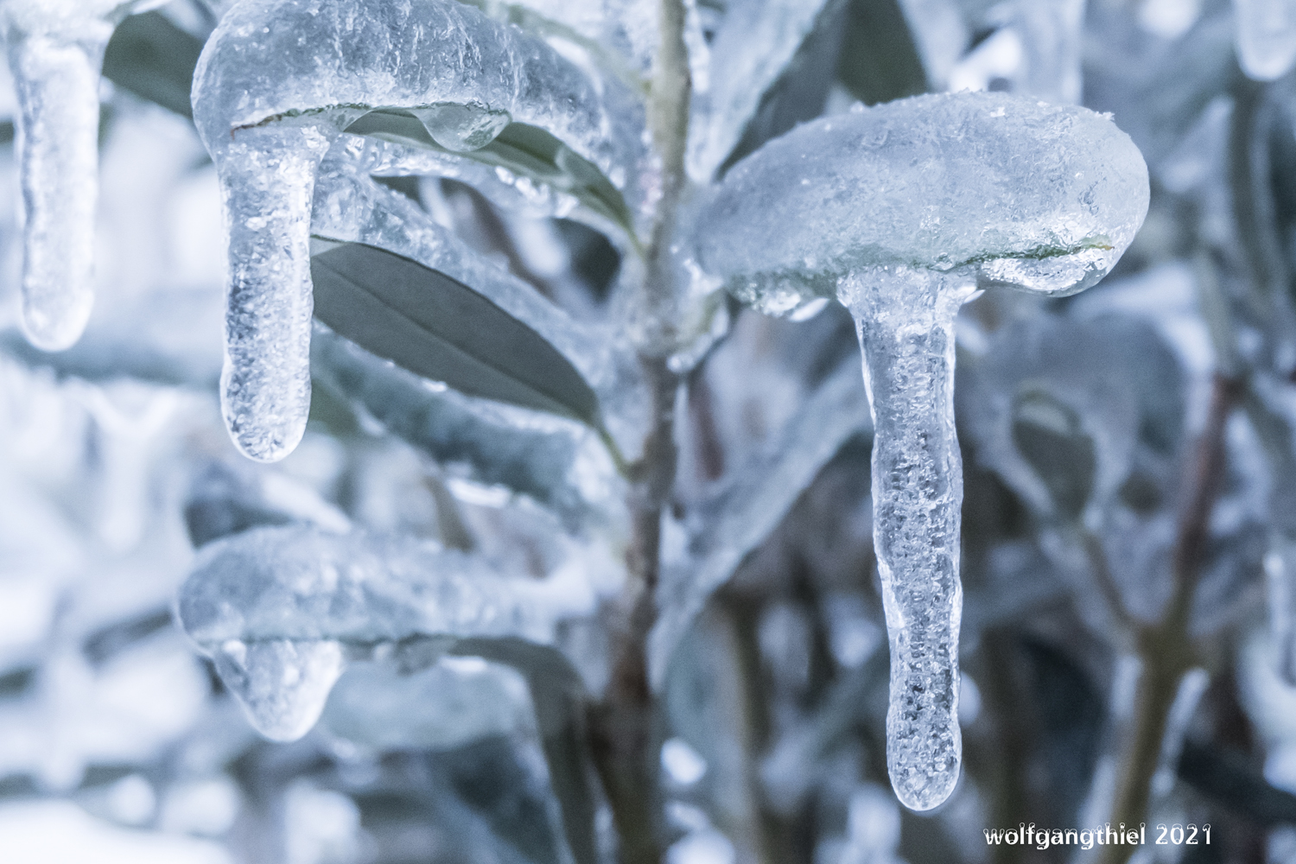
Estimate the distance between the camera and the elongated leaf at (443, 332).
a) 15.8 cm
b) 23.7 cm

b

